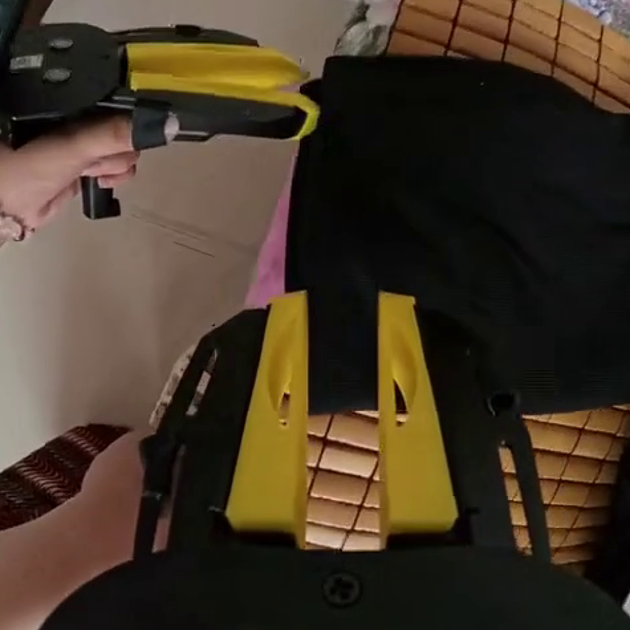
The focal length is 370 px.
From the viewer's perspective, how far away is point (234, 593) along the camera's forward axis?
0.045m

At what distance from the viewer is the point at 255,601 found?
44mm

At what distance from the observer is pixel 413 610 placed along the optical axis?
0.042 m

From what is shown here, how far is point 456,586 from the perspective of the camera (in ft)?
0.142

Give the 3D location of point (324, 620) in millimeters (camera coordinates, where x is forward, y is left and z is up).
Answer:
(42, -1, -42)

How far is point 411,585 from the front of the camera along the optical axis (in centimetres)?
4.5

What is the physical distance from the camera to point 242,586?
4.6 centimetres

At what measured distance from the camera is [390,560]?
4.8 centimetres

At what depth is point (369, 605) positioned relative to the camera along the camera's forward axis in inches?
1.69

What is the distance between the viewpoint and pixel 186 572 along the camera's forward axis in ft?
0.156
